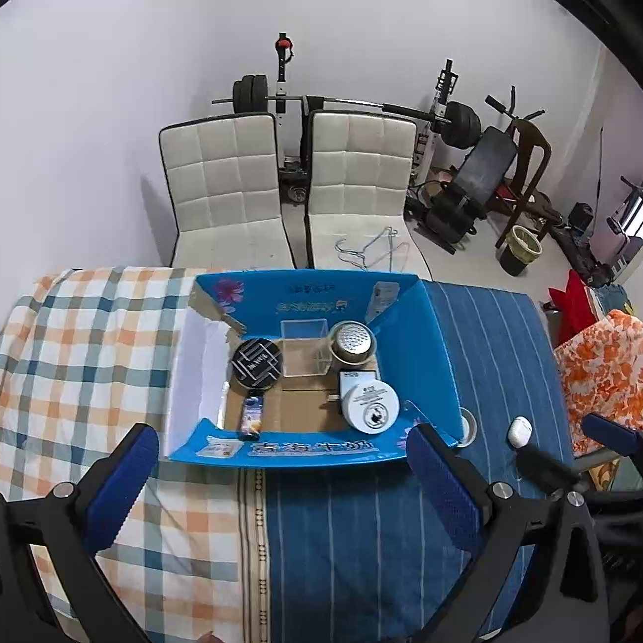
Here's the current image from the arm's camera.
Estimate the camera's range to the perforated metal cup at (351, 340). 43.3 cm
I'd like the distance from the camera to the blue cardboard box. 48.5 cm
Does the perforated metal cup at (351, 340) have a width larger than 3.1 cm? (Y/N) Y
